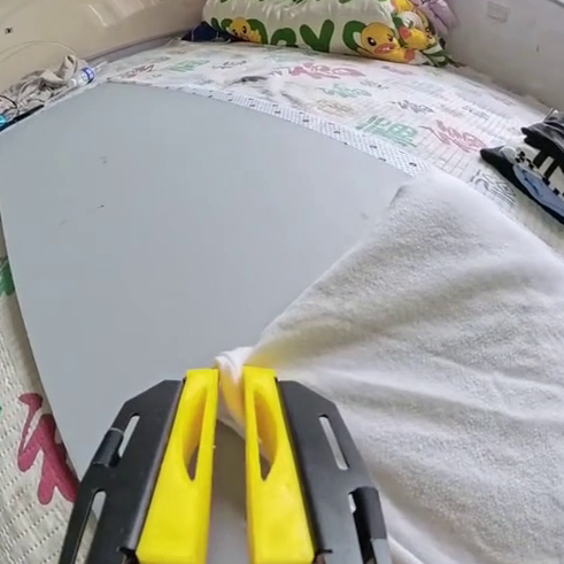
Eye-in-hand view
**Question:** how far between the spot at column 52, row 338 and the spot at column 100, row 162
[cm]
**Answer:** My estimate is 40.7 centimetres.

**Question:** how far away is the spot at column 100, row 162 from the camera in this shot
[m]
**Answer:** Depth: 0.541 metres.

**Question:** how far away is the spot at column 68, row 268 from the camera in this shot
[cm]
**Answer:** Close to 34.2 centimetres.

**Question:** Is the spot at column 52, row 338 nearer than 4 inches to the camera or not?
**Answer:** no

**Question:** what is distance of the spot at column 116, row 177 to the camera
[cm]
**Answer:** Depth: 48.7 centimetres.

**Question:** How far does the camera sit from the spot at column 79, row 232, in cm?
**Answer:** 39.1 centimetres.

